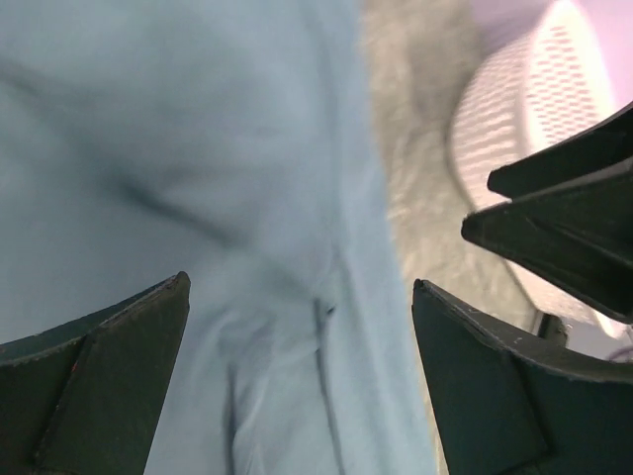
> Say the depth of pixel x=147, y=84.
[A] 21.0 cm [B] 13.3 cm
[A] 21.0 cm
> distance camera pixel x=131, y=160
[A] 20.2 cm [B] 37.2 cm
[A] 20.2 cm
> I want to know how far pixel x=348, y=425 is from pixel x=284, y=333.
[A] 6.4 cm [B] 9.5 cm
[B] 9.5 cm
> Need depth of pixel x=188, y=77 from the camera.
[A] 22.4 cm [B] 48.1 cm
[A] 22.4 cm
> Find which of pixel x=337, y=66 and pixel x=284, y=333 lies farther from the camera.
[A] pixel x=337, y=66 [B] pixel x=284, y=333
[A] pixel x=337, y=66
> Say the depth of pixel x=346, y=74.
[A] 17.4 cm [B] 30.5 cm
[B] 30.5 cm
> Could you work out the distance between pixel x=346, y=74 and pixel x=337, y=66?
1.0 cm.
